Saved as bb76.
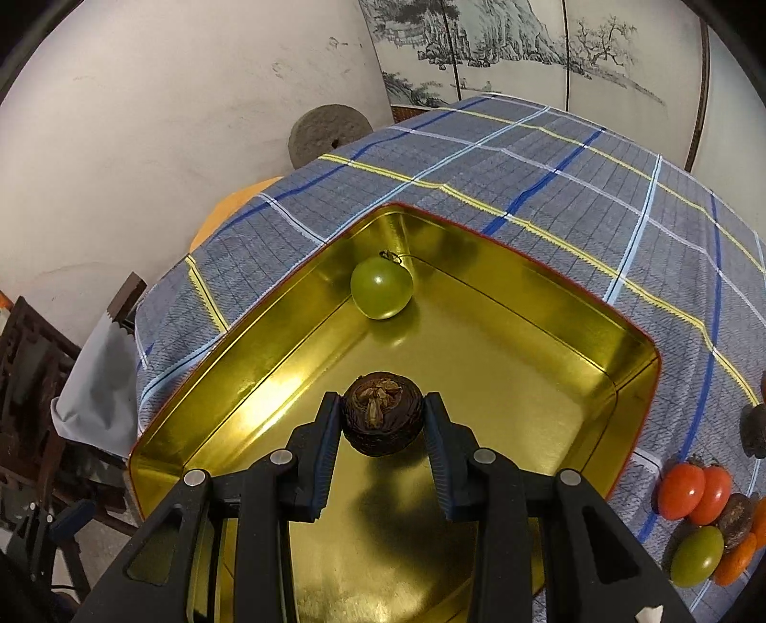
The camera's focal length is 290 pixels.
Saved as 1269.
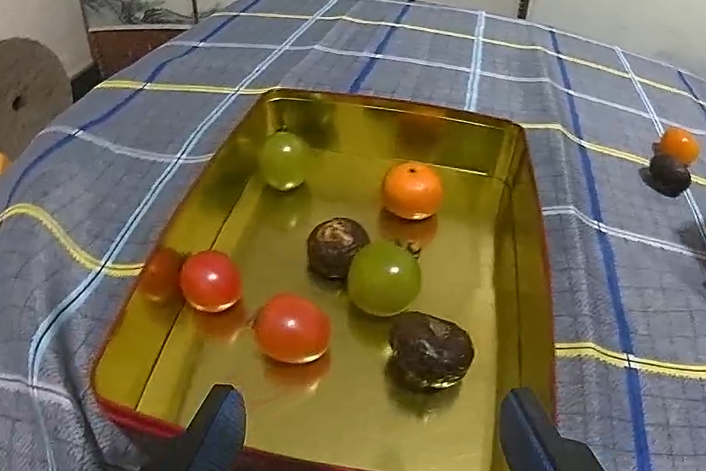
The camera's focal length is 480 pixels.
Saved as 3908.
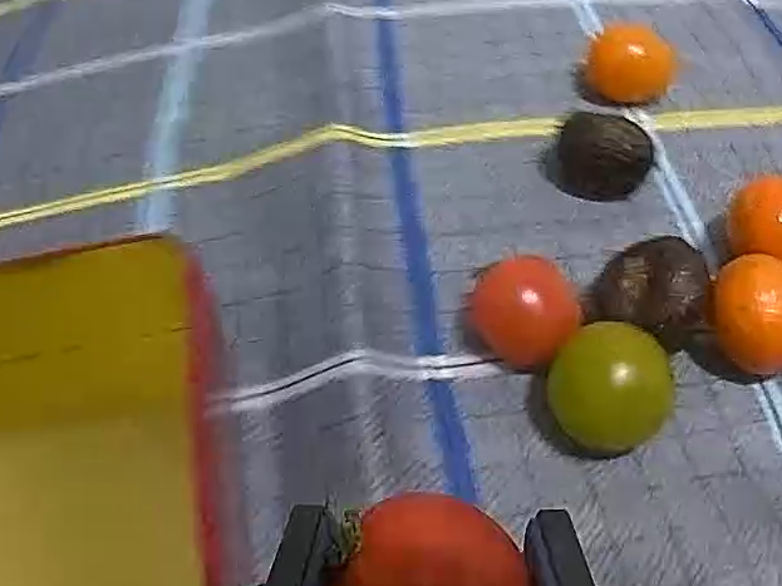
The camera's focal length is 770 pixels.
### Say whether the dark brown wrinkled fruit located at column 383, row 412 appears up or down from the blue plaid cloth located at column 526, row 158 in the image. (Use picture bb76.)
down

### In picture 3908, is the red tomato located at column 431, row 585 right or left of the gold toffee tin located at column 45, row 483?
right

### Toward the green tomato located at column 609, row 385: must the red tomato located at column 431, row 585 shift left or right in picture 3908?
right

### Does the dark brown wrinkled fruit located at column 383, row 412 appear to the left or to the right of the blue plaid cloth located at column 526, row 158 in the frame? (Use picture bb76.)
left

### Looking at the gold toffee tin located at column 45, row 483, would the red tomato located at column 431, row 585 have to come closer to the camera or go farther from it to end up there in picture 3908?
farther

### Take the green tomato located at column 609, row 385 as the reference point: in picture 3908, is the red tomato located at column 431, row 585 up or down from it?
down

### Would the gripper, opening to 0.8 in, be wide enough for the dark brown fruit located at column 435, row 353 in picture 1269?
no

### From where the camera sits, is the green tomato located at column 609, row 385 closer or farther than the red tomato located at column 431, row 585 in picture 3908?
farther

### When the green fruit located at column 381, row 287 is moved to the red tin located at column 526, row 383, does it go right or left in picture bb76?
right

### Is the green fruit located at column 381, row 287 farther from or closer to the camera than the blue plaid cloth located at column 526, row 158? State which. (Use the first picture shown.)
closer

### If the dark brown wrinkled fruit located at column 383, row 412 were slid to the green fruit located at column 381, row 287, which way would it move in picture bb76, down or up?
up

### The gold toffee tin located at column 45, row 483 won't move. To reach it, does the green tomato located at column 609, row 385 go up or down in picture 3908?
down

